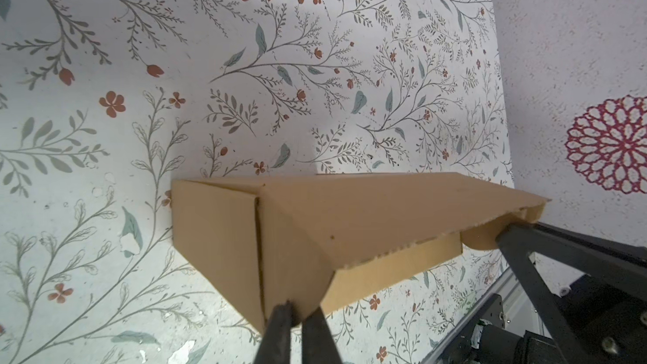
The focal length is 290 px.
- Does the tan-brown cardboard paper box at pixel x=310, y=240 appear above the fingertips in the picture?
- Yes.
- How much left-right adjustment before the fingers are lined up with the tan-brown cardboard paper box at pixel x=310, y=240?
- Looks like 0.3 cm to the right.
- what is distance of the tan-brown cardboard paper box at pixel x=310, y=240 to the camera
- About 9.1 cm.
